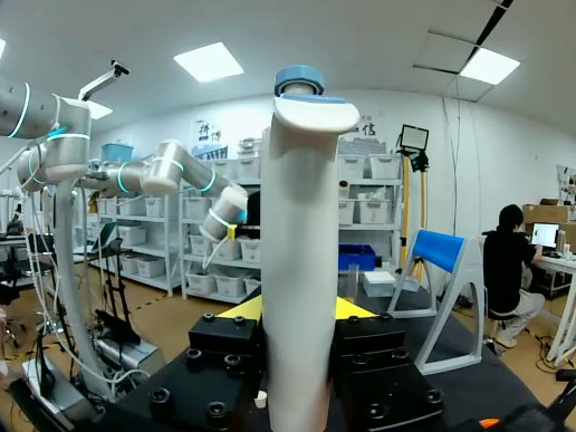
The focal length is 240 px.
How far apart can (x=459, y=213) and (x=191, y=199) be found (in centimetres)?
317.6

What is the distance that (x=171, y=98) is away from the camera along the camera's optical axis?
111.08 inches

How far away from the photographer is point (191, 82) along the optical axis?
243.8cm

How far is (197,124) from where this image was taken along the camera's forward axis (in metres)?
3.065

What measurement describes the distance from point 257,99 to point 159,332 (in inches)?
115.33

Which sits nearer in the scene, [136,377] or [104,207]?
[136,377]

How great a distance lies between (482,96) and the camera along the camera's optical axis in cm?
202.2

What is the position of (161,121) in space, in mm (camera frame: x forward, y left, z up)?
(3234, 2090, 1530)

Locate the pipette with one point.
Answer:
(299, 285)

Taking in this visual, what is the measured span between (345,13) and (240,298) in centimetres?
288.5

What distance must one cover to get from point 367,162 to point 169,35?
2304 mm

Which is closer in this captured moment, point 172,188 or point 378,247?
point 172,188

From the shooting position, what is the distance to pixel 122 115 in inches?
120.90

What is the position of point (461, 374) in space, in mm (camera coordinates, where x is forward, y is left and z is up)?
(280, -327, -310)

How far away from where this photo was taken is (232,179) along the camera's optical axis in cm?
240.4

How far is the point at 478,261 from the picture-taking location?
1.007 feet

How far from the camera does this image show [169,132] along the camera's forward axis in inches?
125.27

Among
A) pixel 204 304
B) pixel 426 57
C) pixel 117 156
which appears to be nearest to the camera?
pixel 426 57
